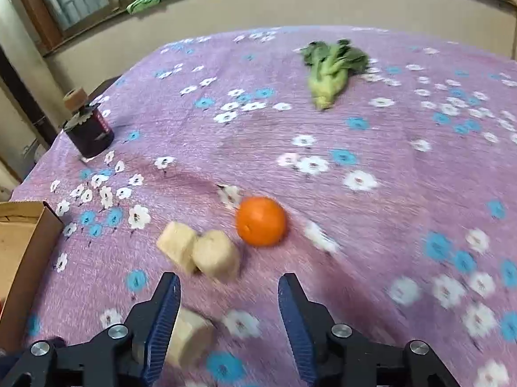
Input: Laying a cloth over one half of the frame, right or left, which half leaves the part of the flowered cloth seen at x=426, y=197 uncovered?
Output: left
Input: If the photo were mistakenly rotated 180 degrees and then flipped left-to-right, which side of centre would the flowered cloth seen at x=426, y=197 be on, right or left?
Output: right
